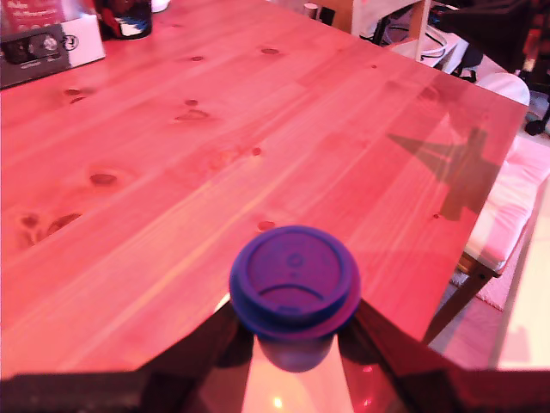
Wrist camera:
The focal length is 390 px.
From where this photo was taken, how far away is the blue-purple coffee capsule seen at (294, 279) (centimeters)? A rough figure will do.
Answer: 10cm
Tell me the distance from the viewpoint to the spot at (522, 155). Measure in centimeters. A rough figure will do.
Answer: 94cm
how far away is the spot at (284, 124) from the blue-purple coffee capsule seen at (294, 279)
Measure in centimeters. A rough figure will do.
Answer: 36cm
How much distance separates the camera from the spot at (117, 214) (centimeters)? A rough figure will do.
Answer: 33cm
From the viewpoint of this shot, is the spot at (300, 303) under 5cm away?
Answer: nope
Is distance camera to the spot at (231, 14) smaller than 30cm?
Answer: nope
